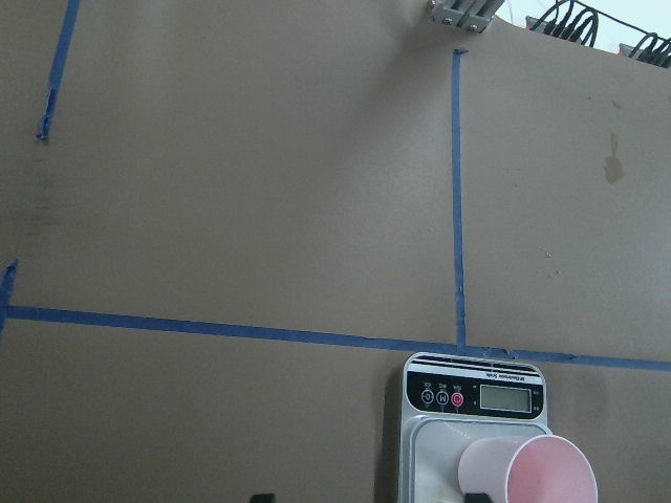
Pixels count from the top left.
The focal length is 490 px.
What's the distance to the spot at <493, 334> from the camera position? Report lengths in millimetres. Roughly is fine. Tell me briefly. Roughly 493 millimetres.
distance from camera to the spot at <569, 27>? Report lengths in millimetres. Roughly is fine. Tell me briefly. I'd estimate 666 millimetres.
Distance of the spot at <384, 118> from the lens? Report lengths in millimetres. Roughly is fine. Tell me briefly. It's roughly 518 millimetres from the lens.
How far from the camera would you say the spot at <458, 187> is? Report lengths in millimetres. Roughly is fine. Tell me briefly. It's 523 millimetres away.
Not the pixel distance, the real one: how far is the spot at <275, 320> from the spot at <454, 445>? Report lengths in millimetres. Roughly is fine. Tell me briefly. Estimated: 190 millimetres.
Estimate the distance that separates the spot at <569, 27> and the spot at <493, 334>. Report lengths in millimetres. Roughly is fine. Tell me briefly. 458 millimetres
